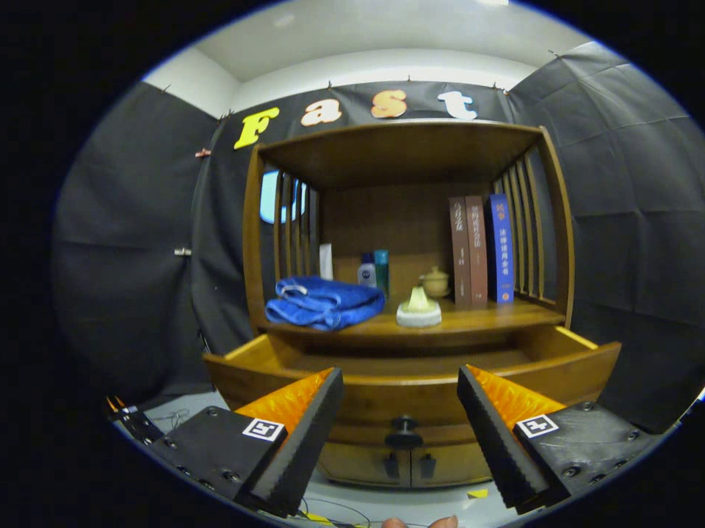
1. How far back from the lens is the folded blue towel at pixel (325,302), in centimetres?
~41 cm
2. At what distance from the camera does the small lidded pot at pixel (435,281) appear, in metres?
~0.56 m
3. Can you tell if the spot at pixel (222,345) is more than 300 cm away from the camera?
no
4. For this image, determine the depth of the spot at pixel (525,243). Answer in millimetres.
~444 mm
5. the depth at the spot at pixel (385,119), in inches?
~43 in
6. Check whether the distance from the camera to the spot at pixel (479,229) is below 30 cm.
no
